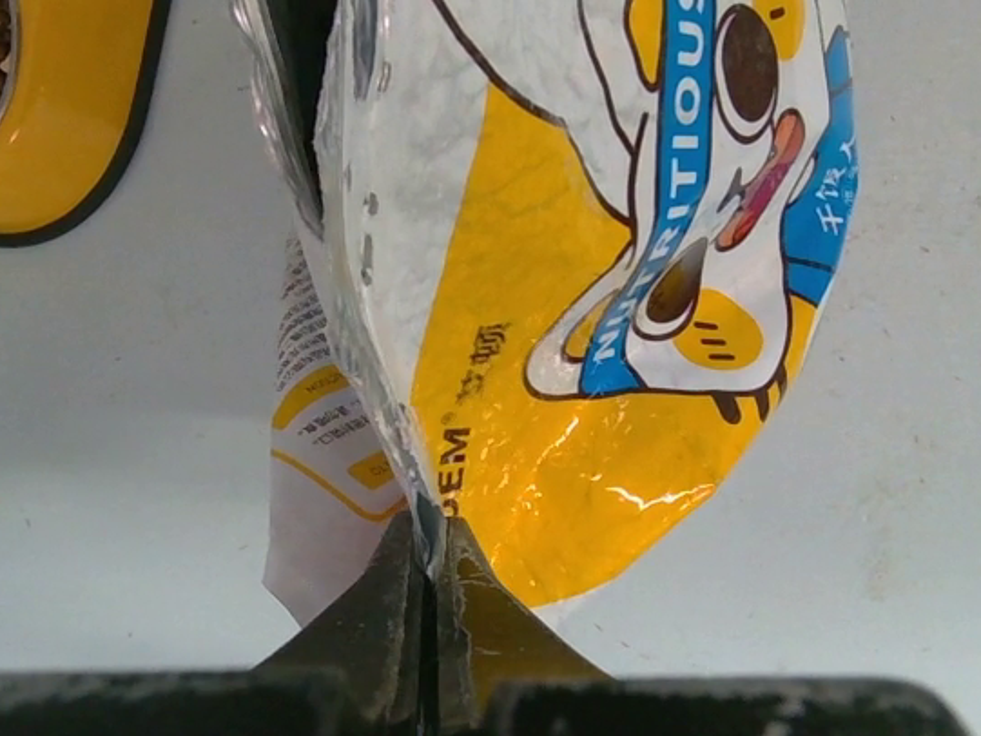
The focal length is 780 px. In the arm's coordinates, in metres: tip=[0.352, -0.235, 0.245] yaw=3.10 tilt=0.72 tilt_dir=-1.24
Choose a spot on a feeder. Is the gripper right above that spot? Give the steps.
Feeder: pixel (62, 127)
Where the gripper would land: (593, 369)
Error right in the picture ~ -0.264 m
Error up in the picture ~ 0.118 m
Picture right, in the arm's axes = (cos(yaw), sin(yaw)) = (cos(3.10), sin(3.10)) = (-0.999, 0.042)
Picture up, in the arm's axes = (-sin(yaw), cos(yaw)) = (-0.042, -0.999)
Move = error right * picture right + error up * picture up = -0.264 * (-0.999, 0.042) + 0.118 * (-0.042, -0.999) = (0.259, -0.129) m
Goal = tip + move = (0.352, -0.235) + (0.259, -0.129) = (0.611, -0.364) m
Length of the move = sqrt(0.259**2 + (-0.129)**2) = 0.289 m
Lined up (within 0.02 m)? 0.289 >= 0.02, so no
